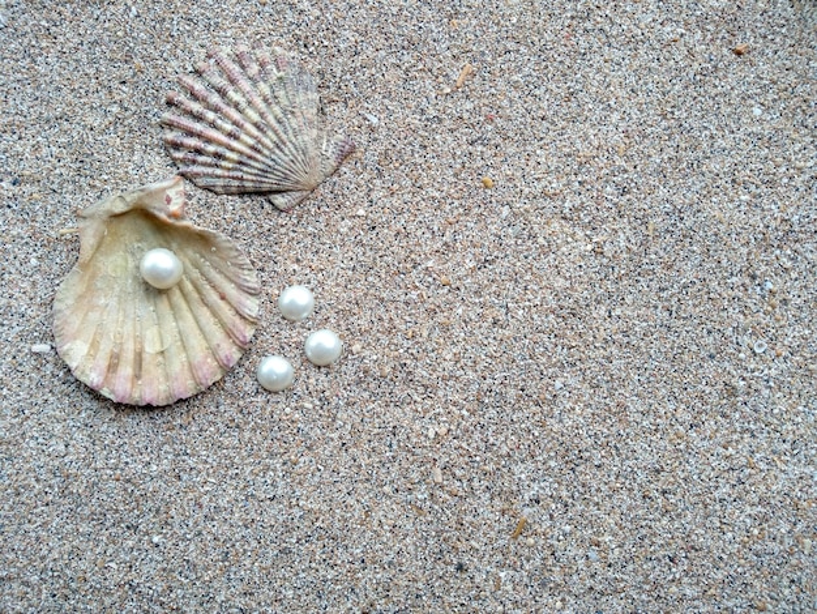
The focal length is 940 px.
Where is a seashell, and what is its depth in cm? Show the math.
Position in the image: (145, 315)
Endpoints: (148, 187), (155, 404)
Size in pixels = √((155 − 148)² + (404 − 187)²) = 217 px
Real size ≈ 5.0 cm
Distance from the camera = focal length × real size ÷ size in pixels = 940 × 5.0 ÷ 217 = 21.7 cm
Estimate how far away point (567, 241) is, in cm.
22.7
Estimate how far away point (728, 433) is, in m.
0.225
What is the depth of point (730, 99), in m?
0.231
